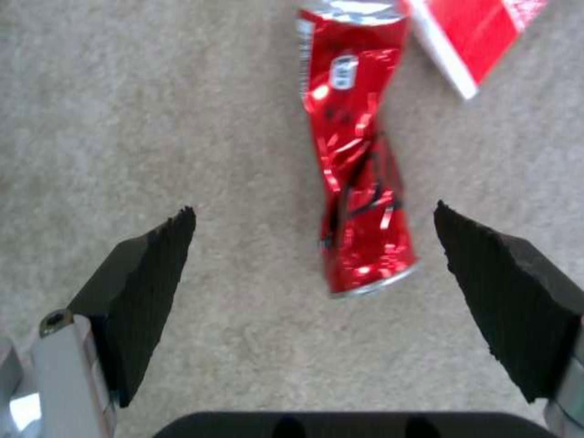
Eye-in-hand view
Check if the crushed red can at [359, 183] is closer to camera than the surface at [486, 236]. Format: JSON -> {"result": false}
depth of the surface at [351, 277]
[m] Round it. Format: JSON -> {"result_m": 0.15}
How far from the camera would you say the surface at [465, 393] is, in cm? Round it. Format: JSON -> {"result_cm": 22}
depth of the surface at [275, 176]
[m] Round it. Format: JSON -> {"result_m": 0.19}
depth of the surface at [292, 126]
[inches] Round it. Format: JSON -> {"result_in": 7}
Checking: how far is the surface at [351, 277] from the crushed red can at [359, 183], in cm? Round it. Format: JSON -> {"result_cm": 4}
